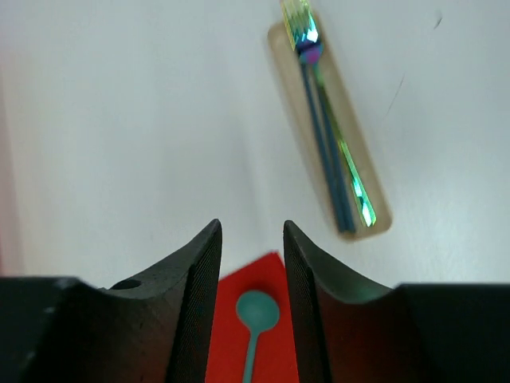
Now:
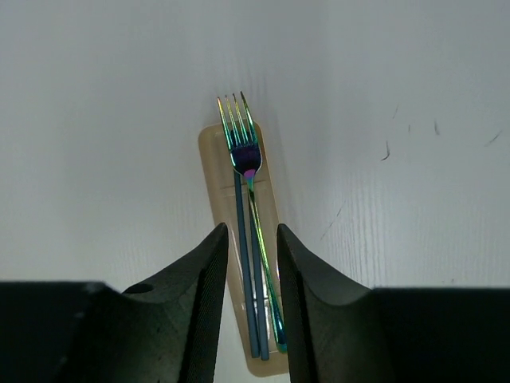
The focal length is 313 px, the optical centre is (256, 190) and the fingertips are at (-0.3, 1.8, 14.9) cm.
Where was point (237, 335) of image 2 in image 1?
[321, 210]
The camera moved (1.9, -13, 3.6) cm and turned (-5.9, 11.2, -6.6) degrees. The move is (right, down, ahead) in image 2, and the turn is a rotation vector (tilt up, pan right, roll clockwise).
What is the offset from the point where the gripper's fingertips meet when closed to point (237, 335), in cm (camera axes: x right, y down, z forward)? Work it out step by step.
In image 1: (321, 210)
Lens distortion: small
Without the rotation = (321, 210) rotated by (5.9, -11.2, 6.6) degrees = (258, 181)
Disparity in y = 181 - 335 = -154 px
Pixels from centre = 181 - 190 = -9 px
Depth = (focal length · move down - pixels from centre · move ahead) / disparity = (313 · (-13) - (-9) · 3.6) / (-154) = (-4069 - (-32.4)) / (-154) = -4036.6 / (-154) = 26.2 cm
Right of the camera = (x - centre x) · depth / focal length = (237 - 256) · 26.2 / 313 = -1.6 cm
Down from the camera = (y - centre y) · depth / focal length = (335 - 190) · 26.2 / 313 = 12.1 cm
Offset = (right, down, depth) - fingertips = (-1.6, 12.1, 26.2) - (-0.3, 1.8, 14.9) = (-1.3, 10.3, 11.3) cm
Between the fingers? no
